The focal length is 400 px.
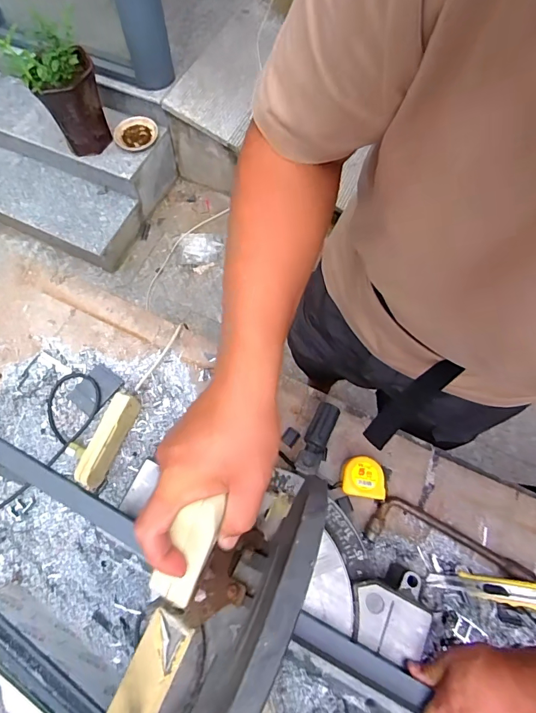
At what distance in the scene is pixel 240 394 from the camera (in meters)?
0.31

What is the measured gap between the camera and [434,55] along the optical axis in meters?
0.19

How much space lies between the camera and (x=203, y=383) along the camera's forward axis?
0.76 m

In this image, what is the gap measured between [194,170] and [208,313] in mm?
669

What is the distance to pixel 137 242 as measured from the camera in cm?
165.4

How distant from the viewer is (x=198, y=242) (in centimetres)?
166.4

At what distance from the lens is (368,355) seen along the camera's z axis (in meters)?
0.69

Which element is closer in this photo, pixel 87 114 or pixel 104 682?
pixel 104 682

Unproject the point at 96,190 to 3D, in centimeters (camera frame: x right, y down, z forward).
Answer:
(-72.1, -69.7, 156.7)

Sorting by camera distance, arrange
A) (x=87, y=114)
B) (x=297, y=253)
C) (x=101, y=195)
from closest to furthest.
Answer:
1. (x=297, y=253)
2. (x=87, y=114)
3. (x=101, y=195)

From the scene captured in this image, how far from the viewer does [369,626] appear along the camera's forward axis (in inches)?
22.81

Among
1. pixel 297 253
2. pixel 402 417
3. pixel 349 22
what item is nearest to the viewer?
pixel 349 22

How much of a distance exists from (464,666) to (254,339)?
52.0 centimetres

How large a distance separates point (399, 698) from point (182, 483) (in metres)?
0.46

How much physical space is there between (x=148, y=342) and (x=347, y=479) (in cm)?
45.3

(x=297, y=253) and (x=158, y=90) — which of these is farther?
(x=158, y=90)

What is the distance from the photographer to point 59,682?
0.56 meters

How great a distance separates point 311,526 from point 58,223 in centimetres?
160.9

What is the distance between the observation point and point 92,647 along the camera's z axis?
1.941 feet

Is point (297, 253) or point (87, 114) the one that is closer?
point (297, 253)

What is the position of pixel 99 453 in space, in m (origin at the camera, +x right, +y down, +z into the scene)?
(-0.288, 0.163, 0.652)

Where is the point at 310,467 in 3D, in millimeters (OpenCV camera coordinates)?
(64, 176, 650)

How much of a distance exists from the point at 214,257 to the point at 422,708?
147.4 cm
